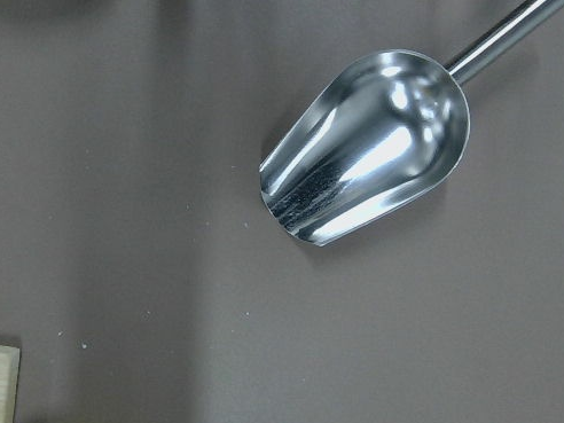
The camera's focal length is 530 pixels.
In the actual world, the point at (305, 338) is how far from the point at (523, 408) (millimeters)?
Around 162 mm
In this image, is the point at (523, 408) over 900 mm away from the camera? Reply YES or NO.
NO
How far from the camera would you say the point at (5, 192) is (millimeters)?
Around 378 mm
